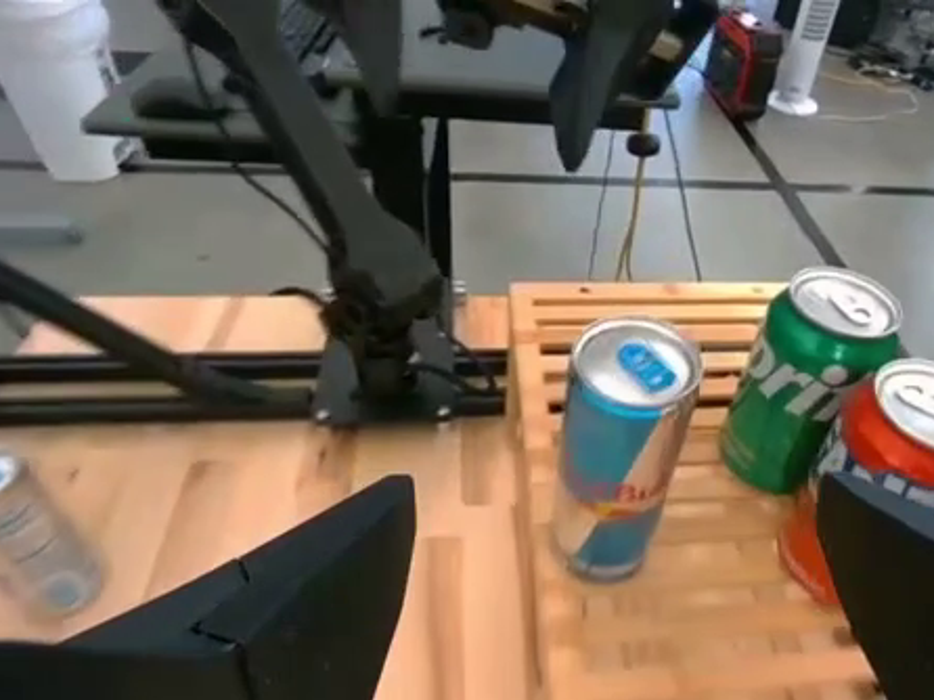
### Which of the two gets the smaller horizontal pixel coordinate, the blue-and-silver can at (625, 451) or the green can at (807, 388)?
the blue-and-silver can

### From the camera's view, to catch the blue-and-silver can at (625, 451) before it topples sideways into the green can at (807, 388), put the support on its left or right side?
right

